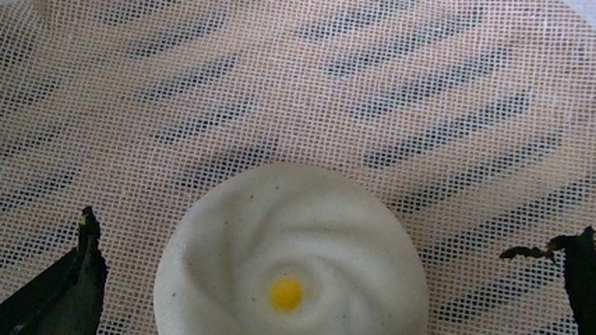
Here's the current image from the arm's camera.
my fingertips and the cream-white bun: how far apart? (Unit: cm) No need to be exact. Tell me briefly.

About 1cm from the cream-white bun.

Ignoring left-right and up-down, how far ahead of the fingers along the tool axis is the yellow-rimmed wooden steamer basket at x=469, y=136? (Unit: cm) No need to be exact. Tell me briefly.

5cm or so.

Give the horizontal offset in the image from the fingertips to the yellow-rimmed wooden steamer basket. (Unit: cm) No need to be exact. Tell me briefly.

Looks like 4cm to the right.

